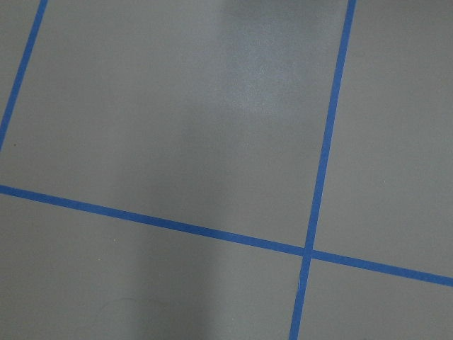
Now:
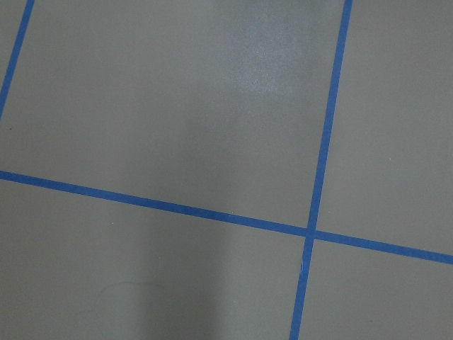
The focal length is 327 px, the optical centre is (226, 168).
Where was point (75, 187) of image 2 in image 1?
[77, 203]
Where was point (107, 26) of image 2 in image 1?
[113, 46]
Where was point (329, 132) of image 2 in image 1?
[326, 154]
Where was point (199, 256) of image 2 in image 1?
[199, 274]
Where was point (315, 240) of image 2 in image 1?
[312, 259]
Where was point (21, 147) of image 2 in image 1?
[25, 163]
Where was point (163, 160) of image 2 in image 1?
[164, 178]
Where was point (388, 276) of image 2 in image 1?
[382, 296]
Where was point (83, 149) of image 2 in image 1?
[86, 166]
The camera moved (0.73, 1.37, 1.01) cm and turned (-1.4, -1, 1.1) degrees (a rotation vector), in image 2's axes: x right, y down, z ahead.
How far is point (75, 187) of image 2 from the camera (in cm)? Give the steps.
Match in image 1: (77, 203)
Lens distortion: small
Without the rotation = (77, 203) rotated by (1.4, 1, -1.1) degrees = (85, 197)
Disparity in x = 85 - 75 = 10 px
Pixels from centre = 85 - 226 = -141 px
Depth = (focal length * move right - pixels from centre * move ahead) / disparity = (327 * 0.73 - (-141) * 1.01) / 10 = (238.71 - (-142.41)) / 10 = 381.12 / 10 = 38.1 cm
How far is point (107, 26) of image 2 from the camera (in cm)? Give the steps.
Match in image 1: (113, 46)
Lens distortion: small
Without the rotation = (113, 46) rotated by (1.4, 1, -1.1) degrees = (116, 40)
Disparity in y = 40 - 26 = 14 px
Pixels from centre = 40 - 168 = -128 px
Depth = (focal length * move down - pixels from centre * move ahead) / disparity = (327 * 1.37 - (-128) * 1.01) / 14 = (447.99 - (-129.28)) / 14 = 577.27 / 14 = 41.2 cm
